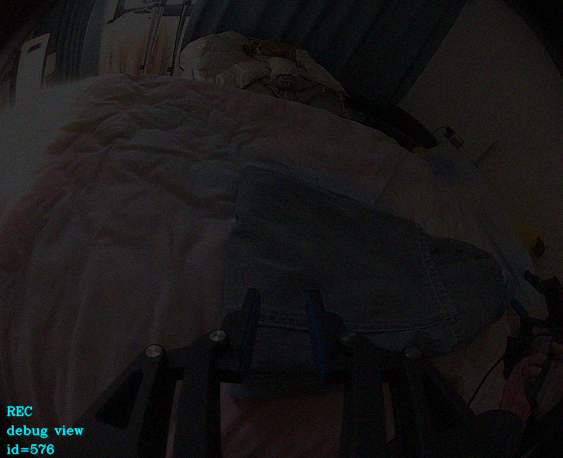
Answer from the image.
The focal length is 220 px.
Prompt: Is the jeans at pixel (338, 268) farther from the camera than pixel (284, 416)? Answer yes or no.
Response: Yes.

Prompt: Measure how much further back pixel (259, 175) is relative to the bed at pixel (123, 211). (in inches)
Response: 2.8 inches.

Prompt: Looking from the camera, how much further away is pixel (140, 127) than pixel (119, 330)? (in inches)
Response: 5.4 inches.

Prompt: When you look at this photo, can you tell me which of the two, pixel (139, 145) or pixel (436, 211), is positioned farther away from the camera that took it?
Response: Pixel (436, 211).

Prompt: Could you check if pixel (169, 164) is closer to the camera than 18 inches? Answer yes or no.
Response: Yes.

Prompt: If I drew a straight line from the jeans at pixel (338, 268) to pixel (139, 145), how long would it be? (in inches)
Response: 12.2 inches.

